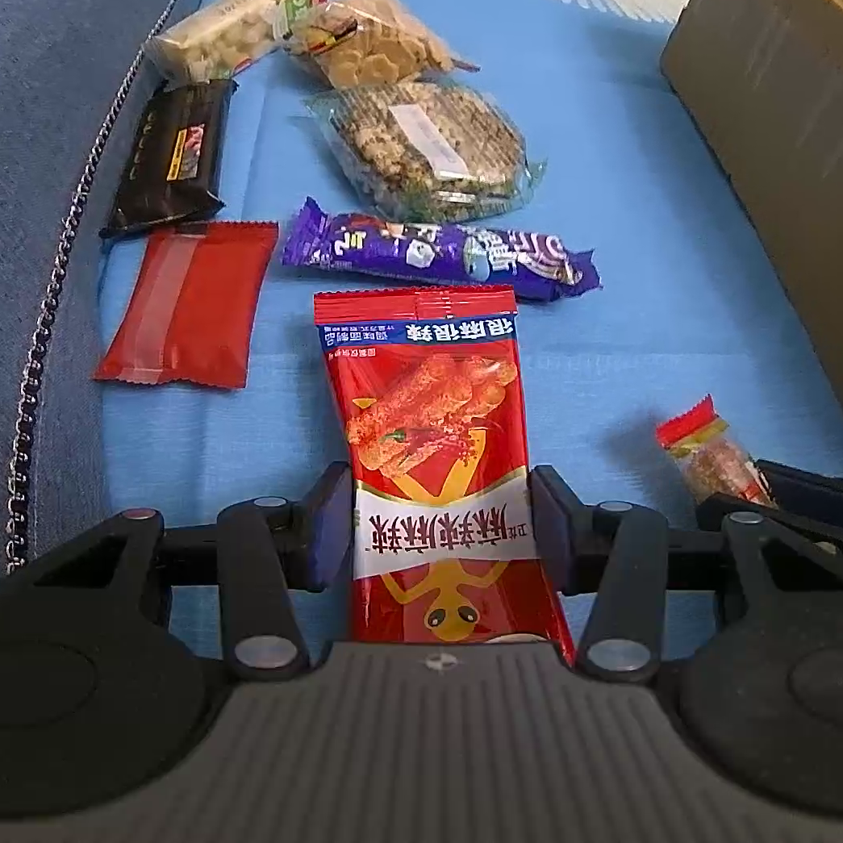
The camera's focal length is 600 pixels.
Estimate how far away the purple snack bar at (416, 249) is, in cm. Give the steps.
Actual size ≈ 12.1 cm
Edge pixels: (287, 230), (600, 276)
Size in the image = √((600 − 287)² + (276 − 230)²) = 316 px
Distance = focal length × actual size / size in the image = 600 × 12.1 / 316 = 23.0 cm
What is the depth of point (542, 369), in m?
0.221
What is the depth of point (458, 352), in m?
0.173
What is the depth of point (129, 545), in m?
0.081
